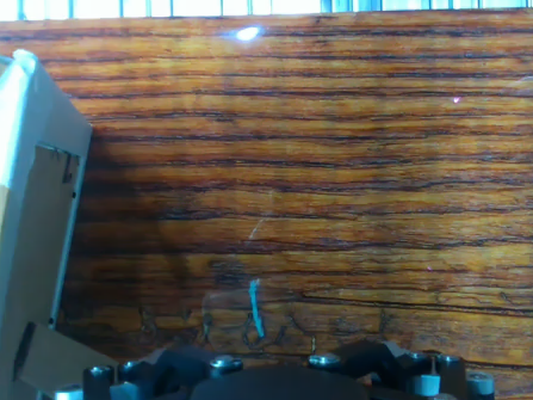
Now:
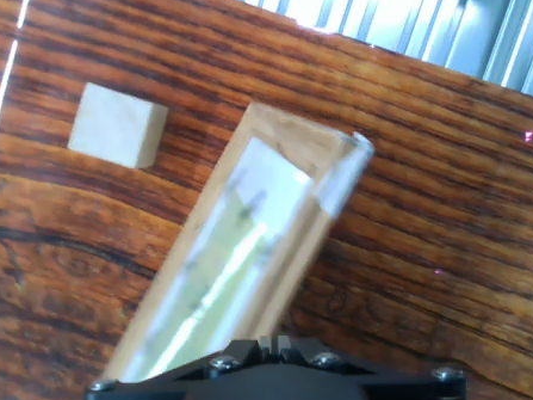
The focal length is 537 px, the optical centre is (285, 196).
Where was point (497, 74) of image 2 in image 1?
[344, 0]
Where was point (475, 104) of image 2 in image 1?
[331, 42]
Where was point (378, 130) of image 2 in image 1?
[233, 109]
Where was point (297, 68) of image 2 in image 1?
[112, 71]
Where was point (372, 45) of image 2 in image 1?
[190, 17]
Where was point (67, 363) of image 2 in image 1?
out of view
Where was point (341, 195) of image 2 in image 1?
[12, 146]
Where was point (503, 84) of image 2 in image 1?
[355, 9]
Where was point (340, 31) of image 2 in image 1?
[147, 13]
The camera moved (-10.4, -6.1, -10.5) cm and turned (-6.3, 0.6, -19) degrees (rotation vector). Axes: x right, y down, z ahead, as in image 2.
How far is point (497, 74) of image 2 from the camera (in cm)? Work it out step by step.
Same point in image 1: (344, 0)
Lens distortion: small
With the camera's turn undone = (344, 0) rotated by (6.3, -0.6, 19) degrees = (414, -38)
Disparity in y = -38 − 74 = -112 px
Pixels from centre = -38 − 196 = -234 px
Depth = (focal length × move down − pixels from centre × move ahead) ÷ disparity = (537 × (-6.1) − (-234) × (-10.5)) ÷ (-112) = (-3275.7 − 2457) ÷ (-112) = -5732.7 ÷ (-112) = 51.2 cm
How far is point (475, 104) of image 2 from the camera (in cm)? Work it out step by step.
Same point in image 1: (331, 42)
Lens distortion: small
With the camera's turn undone = (331, 42) rotated by (6.3, -0.6, 19) degrees = (386, 1)
Disparity in y = 1 − 104 = -103 px
Pixels from centre = 1 − 196 = -195 px
Depth = (focal length × move down − pixels from centre × move ahead) ÷ disparity = (537 × (-6.1) − (-195) × (-10.5)) ÷ (-103) = (-3275.7 − 2047.5) ÷ (-103) = -5323.2 ÷ (-103) = 51.7 cm
